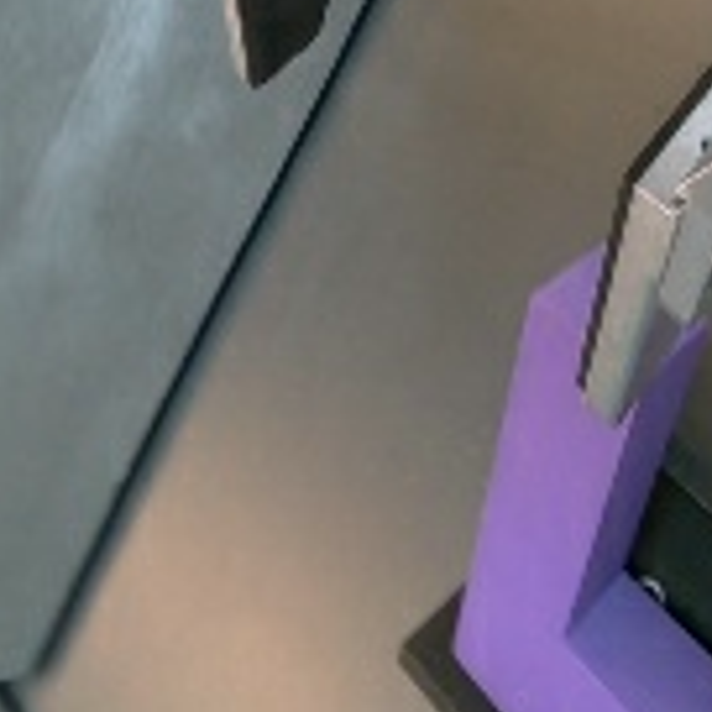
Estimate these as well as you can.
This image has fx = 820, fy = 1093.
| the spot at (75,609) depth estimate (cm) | 36 |
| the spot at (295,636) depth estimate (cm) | 31 |
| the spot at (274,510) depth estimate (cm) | 32 |
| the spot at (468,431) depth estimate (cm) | 29 |
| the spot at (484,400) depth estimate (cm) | 29 |
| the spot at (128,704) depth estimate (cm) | 34 |
